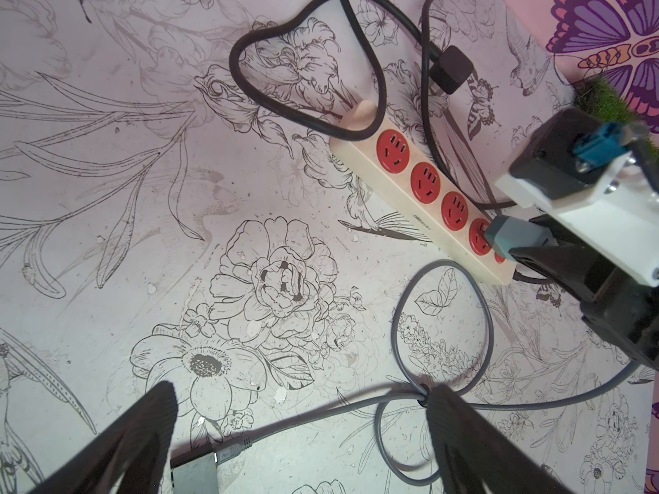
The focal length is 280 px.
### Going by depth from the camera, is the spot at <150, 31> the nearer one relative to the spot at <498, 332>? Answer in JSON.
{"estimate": true}

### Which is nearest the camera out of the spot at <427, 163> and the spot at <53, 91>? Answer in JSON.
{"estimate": "spot at <53, 91>"}

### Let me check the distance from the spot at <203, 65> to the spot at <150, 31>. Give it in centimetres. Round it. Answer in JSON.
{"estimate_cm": 4}

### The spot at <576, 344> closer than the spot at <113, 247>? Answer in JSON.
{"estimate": false}

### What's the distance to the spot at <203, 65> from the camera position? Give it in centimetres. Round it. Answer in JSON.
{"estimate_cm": 21}

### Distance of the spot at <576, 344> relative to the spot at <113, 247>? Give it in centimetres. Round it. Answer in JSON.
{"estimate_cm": 60}

